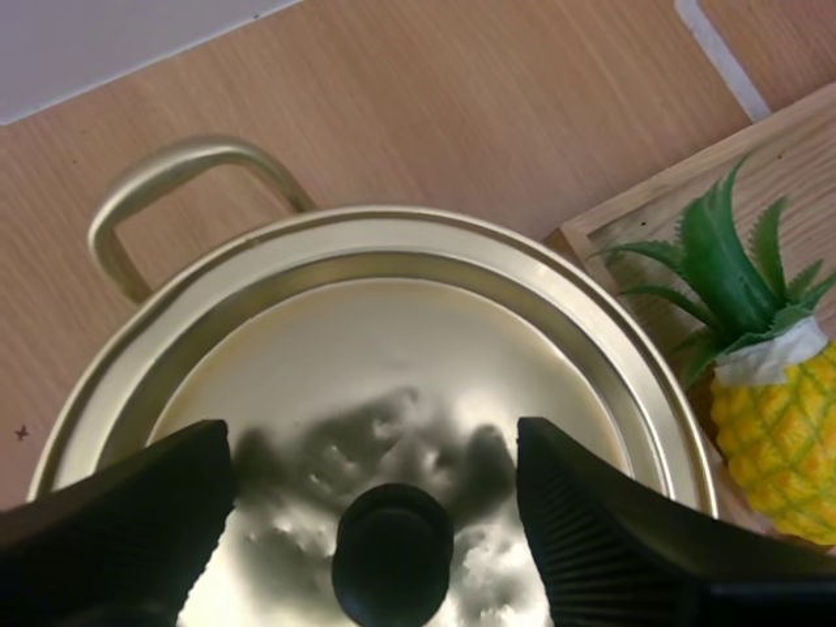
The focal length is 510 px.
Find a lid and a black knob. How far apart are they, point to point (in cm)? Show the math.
Lid: at (370, 346), depth ≈ 13.4 cm
Black knob: at (389, 571), depth ≈ 9.9 cm
Offset across the image ≈ 4.3 cm
Depth offset = 13.4 - 9.9 = 3.5 cm
Straight-line distance = √(offset across the image² + depth offset²) = √(4.3² + 3.5²) = 5.5 cm
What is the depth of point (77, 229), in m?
0.201
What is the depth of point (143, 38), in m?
0.205
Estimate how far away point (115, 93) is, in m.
0.210
